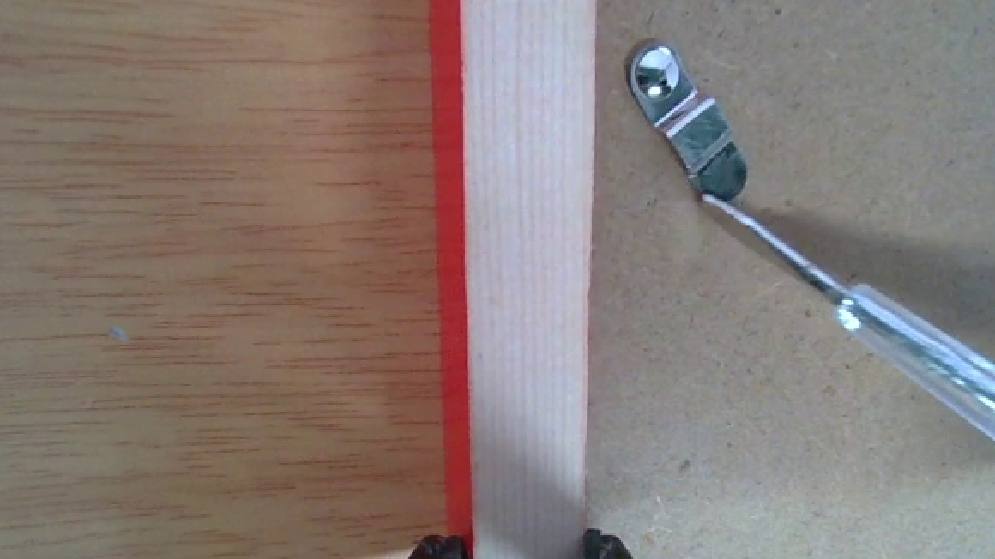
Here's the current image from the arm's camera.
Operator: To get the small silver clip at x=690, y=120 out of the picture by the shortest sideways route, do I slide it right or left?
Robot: right
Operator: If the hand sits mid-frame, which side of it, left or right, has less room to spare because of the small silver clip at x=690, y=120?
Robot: right
